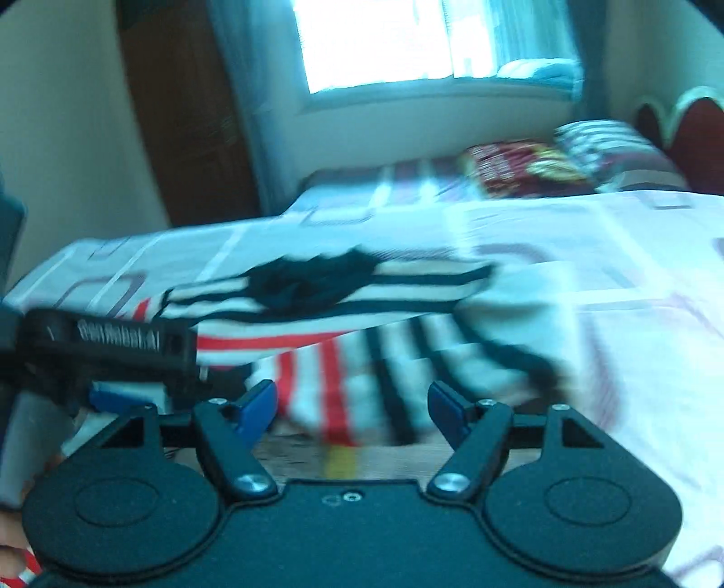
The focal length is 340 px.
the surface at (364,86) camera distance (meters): 1.52
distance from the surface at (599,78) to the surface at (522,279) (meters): 1.91
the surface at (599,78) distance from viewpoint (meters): 1.14
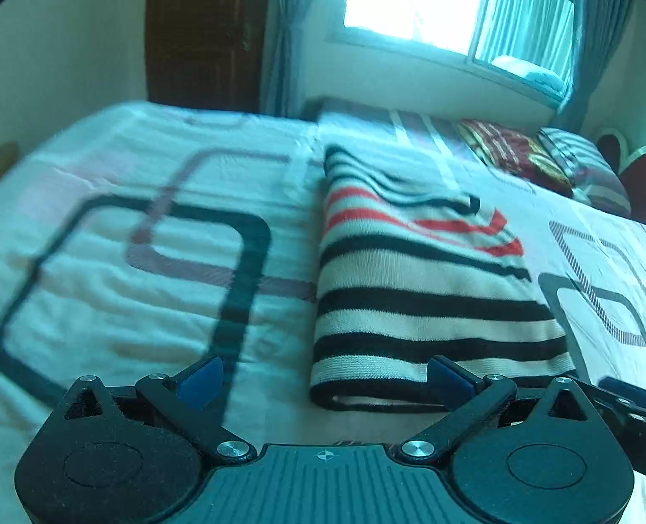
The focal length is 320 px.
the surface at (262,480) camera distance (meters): 0.05
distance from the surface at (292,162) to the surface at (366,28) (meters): 1.67
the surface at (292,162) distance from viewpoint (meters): 0.39
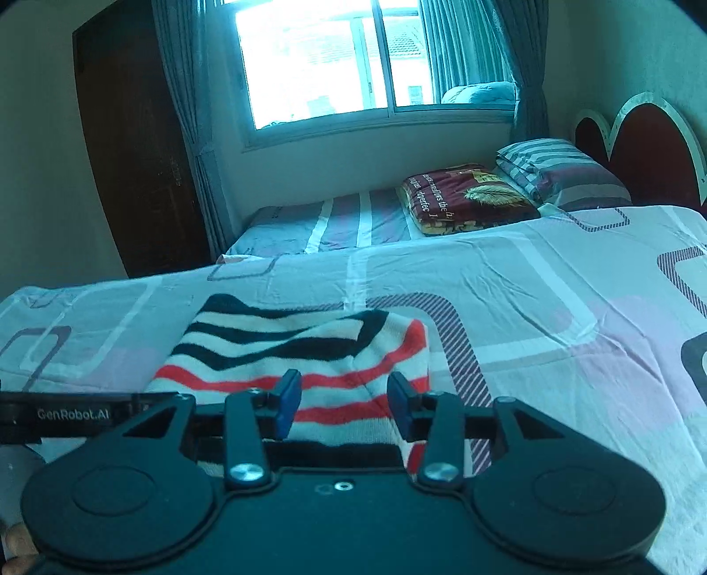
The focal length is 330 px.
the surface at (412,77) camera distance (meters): 2.13
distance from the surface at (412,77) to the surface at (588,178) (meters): 1.76
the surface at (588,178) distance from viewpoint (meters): 1.01
